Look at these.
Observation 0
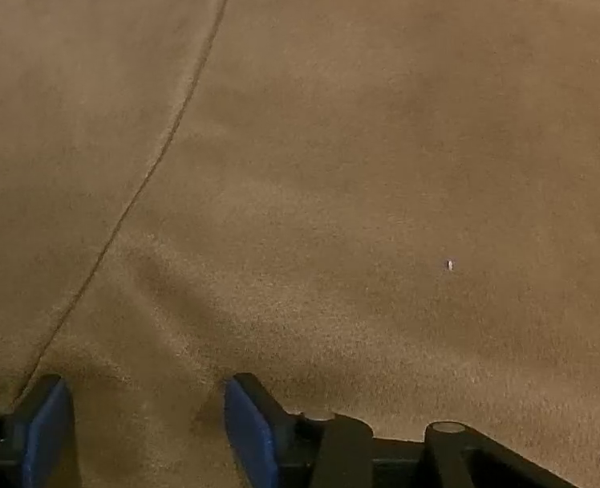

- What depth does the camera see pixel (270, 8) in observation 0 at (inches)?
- 8.6 inches
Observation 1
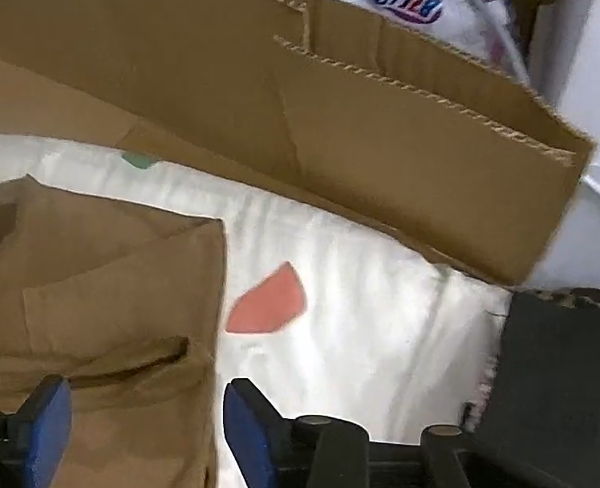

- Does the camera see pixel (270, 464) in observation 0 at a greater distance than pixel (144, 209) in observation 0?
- no
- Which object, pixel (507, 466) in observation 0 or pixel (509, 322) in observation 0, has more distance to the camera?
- pixel (509, 322) in observation 0
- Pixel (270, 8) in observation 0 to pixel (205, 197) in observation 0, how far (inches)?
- 3.4 inches
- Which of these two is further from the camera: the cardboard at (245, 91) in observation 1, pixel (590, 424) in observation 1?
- the cardboard at (245, 91) in observation 1
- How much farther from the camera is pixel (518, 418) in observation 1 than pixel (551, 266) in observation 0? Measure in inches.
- 7.1 inches
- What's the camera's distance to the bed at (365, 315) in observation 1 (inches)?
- 19.8 inches
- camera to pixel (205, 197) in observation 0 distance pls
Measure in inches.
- 7.1 inches
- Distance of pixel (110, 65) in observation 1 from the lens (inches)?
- 24.4 inches
